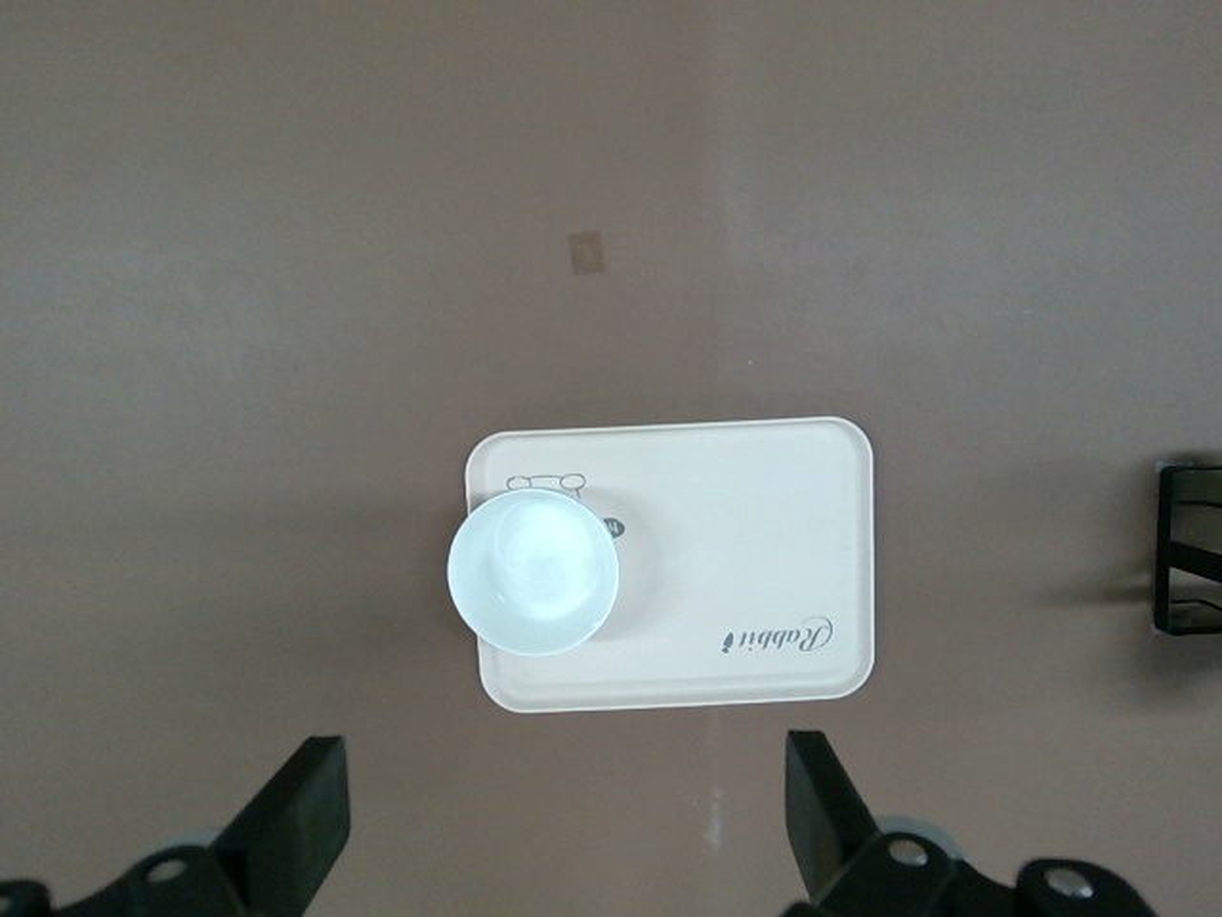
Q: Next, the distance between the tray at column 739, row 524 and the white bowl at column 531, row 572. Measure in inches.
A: roughly 6.4 inches
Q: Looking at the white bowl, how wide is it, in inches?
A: roughly 4.7 inches
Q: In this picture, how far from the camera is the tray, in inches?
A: roughly 22.2 inches
